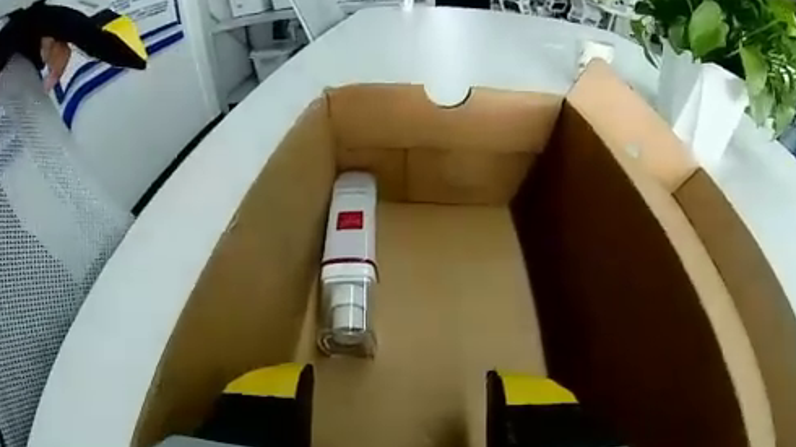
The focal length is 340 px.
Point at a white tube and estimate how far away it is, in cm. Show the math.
Pixel: (346, 283)
Edges: (323, 262), (376, 264)
Span in the image = √((376 − 323)² + (264 − 262)²) = 53 px
Real span ≈ 2.7 cm
Depth = focal length × real span / span in the image = 340 × 2.7 / 53 = 17.3 cm
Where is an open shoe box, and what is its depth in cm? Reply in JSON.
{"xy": [605, 254], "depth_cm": 13.7}
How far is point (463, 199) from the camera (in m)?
0.245
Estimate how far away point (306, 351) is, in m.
0.159
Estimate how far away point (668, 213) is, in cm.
11.2
